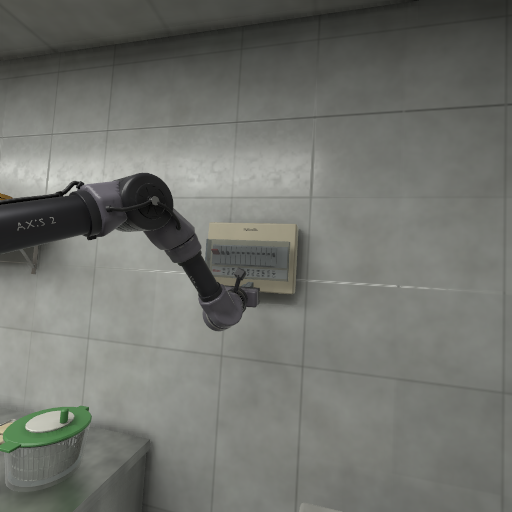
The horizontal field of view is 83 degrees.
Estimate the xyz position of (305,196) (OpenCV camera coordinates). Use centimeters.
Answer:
(18.0, -21.7, 105.7)

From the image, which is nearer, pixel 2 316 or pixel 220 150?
pixel 220 150

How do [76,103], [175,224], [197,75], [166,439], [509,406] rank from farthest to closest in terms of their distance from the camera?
1. [76,103]
2. [197,75]
3. [166,439]
4. [509,406]
5. [175,224]

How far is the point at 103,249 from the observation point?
4.060 feet

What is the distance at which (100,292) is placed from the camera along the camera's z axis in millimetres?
1226

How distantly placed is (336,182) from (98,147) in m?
1.037

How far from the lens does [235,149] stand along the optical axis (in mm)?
1132

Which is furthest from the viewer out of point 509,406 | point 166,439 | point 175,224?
point 166,439

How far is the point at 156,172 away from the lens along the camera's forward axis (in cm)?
120.5

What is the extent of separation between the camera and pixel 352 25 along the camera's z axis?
1062 millimetres

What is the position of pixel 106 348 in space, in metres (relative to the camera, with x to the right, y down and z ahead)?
(-0.619, 0.383, 1.200)

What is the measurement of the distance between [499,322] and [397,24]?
3.485ft

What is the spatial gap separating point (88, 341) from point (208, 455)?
0.668 meters

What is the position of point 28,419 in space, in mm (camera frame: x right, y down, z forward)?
(-744, 535, 948)

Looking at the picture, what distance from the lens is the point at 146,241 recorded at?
119.3 centimetres

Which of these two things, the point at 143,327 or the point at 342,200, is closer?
the point at 342,200

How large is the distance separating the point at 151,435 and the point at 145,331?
15.68 inches

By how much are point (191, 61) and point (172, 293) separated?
96.1 cm

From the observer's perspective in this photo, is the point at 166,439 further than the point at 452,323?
Yes

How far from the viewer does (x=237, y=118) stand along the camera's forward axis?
114.0 cm

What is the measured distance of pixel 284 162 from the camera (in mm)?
1084

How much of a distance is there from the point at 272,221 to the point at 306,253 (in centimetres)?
17.3

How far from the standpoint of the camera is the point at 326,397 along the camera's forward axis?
3.252 ft
